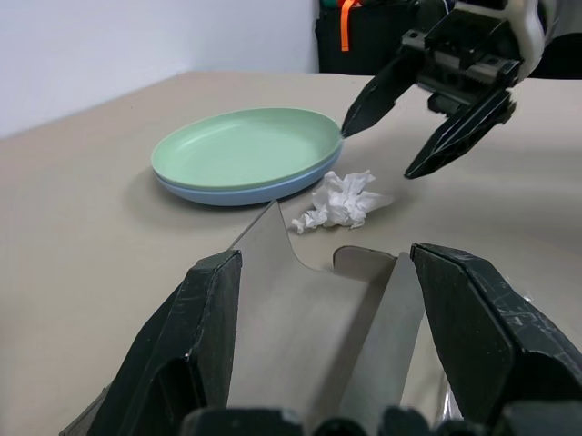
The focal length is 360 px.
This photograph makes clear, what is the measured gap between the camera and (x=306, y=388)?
0.166 m

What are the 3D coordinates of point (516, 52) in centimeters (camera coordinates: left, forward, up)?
(-13.5, 21.1, 10.1)

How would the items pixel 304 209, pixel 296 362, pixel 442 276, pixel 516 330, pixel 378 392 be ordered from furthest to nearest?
pixel 304 209 → pixel 296 362 → pixel 378 392 → pixel 442 276 → pixel 516 330

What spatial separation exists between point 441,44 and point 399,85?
41 mm

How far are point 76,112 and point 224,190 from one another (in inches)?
20.21

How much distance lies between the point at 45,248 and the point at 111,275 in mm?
79

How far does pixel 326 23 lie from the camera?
1.116 metres

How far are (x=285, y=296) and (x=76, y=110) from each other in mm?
617

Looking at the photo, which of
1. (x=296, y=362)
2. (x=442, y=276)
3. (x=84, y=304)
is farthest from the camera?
(x=84, y=304)

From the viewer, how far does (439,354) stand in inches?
3.45

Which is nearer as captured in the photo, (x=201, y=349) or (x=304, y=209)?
(x=201, y=349)

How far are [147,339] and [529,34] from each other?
0.813ft

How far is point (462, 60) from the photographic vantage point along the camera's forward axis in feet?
0.719

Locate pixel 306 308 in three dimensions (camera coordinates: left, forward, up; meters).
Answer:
(-0.009, 0.204, -0.051)

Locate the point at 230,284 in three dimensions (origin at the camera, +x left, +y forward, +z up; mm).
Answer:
(15, 88, -16)

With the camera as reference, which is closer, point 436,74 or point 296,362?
point 296,362

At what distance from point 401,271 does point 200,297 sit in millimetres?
131

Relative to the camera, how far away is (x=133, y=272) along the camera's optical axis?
0.806ft

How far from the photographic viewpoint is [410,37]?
0.821 feet

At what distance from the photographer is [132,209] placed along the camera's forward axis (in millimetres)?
317

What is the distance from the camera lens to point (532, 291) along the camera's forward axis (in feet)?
0.661

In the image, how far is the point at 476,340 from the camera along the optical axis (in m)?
0.069

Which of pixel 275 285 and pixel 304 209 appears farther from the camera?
pixel 304 209
